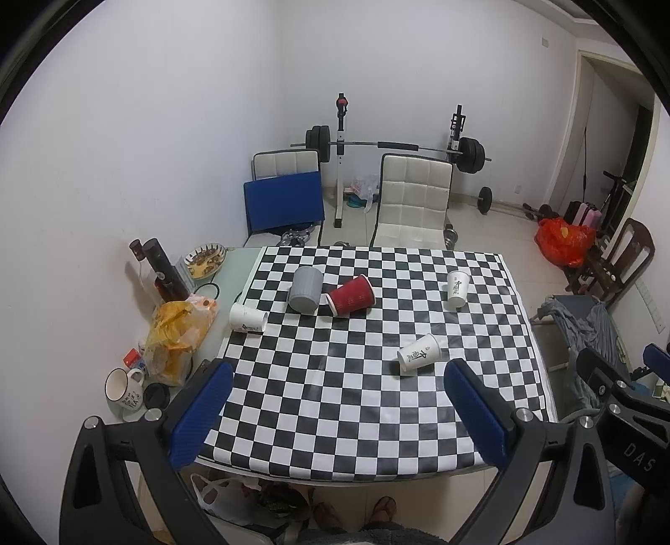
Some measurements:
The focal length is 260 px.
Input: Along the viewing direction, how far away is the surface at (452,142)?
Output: It's roughly 1.858m from the lens.
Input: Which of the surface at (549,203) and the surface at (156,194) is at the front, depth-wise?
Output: the surface at (156,194)
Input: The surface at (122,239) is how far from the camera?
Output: Maybe 0.513m.
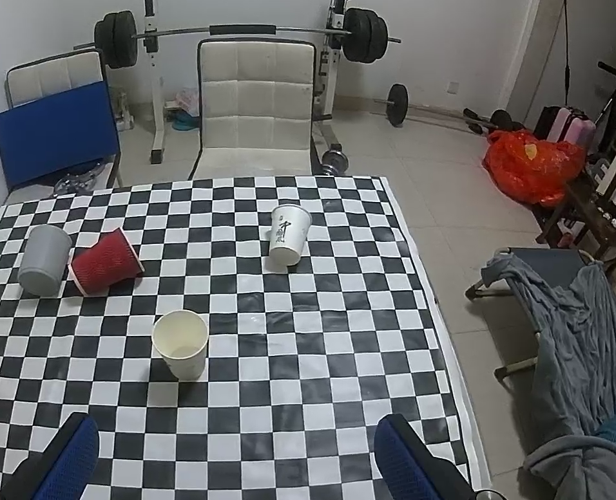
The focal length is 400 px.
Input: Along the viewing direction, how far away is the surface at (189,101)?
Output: It's roughly 2.320m from the lens.
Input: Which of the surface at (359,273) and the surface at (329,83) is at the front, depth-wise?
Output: the surface at (359,273)
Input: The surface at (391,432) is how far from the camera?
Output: Maybe 0.104m.
